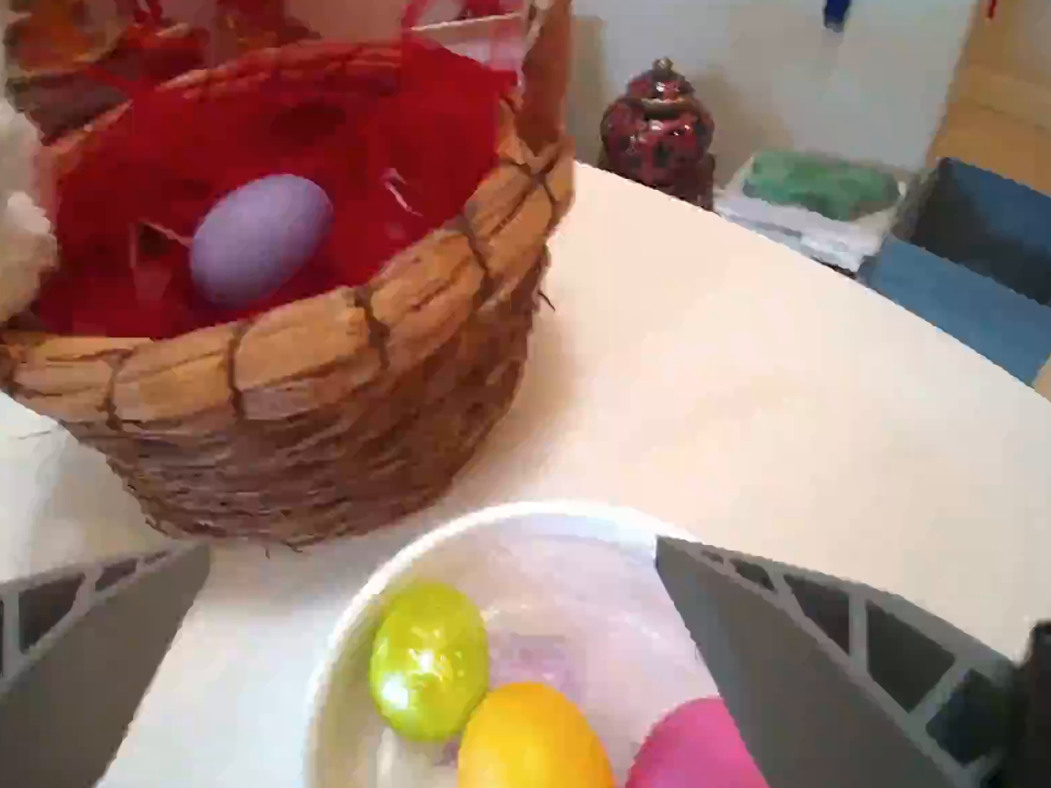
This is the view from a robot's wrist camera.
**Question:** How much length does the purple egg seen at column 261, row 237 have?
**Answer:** 5.3 cm

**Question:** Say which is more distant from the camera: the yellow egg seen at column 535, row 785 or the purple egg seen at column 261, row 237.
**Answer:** The purple egg

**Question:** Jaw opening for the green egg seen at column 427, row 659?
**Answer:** 3.4 cm

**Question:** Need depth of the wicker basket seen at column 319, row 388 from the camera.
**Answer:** 18.1 cm

